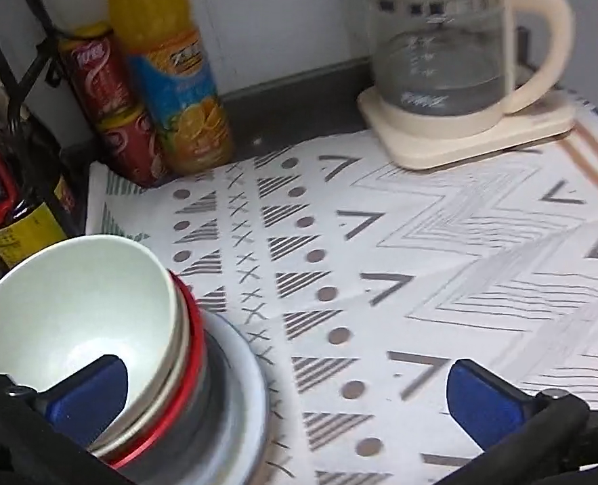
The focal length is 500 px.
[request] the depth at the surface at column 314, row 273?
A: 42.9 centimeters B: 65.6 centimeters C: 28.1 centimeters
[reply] A: 42.9 centimeters
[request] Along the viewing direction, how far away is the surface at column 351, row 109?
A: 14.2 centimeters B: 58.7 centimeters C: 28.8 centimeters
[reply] B: 58.7 centimeters
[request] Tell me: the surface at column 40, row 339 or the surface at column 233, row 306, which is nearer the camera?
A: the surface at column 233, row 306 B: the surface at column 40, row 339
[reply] B: the surface at column 40, row 339
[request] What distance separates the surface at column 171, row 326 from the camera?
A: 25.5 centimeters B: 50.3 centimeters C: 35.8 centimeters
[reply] A: 25.5 centimeters
